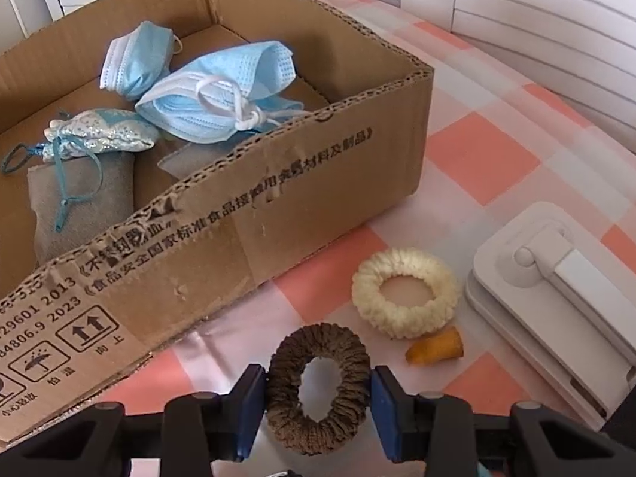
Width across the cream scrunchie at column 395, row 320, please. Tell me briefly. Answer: Close to 1.9 inches.
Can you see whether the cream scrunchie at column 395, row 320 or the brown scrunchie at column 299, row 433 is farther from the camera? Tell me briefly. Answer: the cream scrunchie
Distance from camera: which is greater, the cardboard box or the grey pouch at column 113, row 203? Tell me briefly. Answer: The grey pouch is the farther one.
